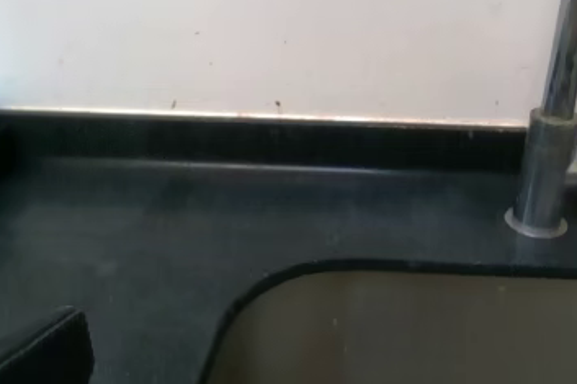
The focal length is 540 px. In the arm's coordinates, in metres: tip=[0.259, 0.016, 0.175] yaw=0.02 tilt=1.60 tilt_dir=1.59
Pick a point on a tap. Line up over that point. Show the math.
Tap: pixel (572, 58)
Going straight down, the gripper lands: below the image
Gap right in the image ~ 0.148 m
Gap up in the image ~ 0.289 m
Image right, in the arm's axes = (cos(yaw), sin(yaw)) = (cos(0.02), sin(0.02)) = (1.000, 0.020)
Image up, in the arm's axes = (-sin(yaw), cos(yaw)) = (-0.020, 1.000)
Move = gap right * image right + gap up * image up = 0.148 * (1.000, 0.020) + 0.289 * (-0.020, 1.000) = (0.142, 0.292) m
Goal = tip + move = (0.259, 0.016) + (0.142, 0.292) = (0.401, 0.308) m
Length of the move = sqrt(0.142**2 + 0.292**2) = 0.325 m
Lined up before moving (within 0.02 m)? 0.325 >= 0.02, so no
